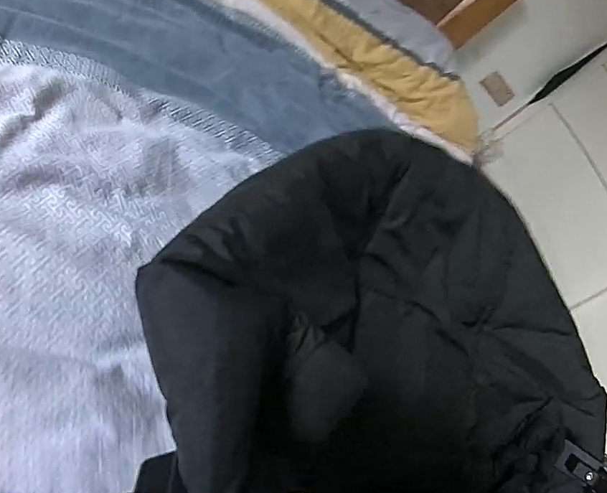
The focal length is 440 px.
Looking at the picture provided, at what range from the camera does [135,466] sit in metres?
0.183

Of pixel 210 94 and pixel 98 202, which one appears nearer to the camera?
pixel 98 202

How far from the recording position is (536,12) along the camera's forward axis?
3.947 ft

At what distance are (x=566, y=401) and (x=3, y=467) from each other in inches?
11.48

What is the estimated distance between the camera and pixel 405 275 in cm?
21.1

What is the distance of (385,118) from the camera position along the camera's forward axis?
2.565ft

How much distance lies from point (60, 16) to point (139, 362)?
1.030 feet

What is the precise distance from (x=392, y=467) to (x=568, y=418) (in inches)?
4.61

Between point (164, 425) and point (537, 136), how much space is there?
67.00 inches

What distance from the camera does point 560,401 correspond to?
212 millimetres

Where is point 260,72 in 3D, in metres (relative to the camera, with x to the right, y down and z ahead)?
(-0.044, -0.208, 0.499)

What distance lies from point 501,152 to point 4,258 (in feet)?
5.721

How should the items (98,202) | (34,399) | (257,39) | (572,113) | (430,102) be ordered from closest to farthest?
(34,399)
(98,202)
(257,39)
(430,102)
(572,113)

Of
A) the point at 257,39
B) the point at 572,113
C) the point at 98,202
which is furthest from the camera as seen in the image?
the point at 572,113

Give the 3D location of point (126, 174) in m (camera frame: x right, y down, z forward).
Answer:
(-0.115, -0.051, 0.275)

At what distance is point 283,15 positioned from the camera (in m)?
0.685

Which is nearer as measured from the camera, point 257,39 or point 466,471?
point 466,471

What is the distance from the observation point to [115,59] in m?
0.330

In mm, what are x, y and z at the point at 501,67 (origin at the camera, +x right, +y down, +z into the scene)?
(734, -655, 1399)

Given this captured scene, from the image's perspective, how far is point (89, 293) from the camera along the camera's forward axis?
214 millimetres

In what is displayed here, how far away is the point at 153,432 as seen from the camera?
0.201 m

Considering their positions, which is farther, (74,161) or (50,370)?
(74,161)

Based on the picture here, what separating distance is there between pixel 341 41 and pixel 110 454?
80.6cm
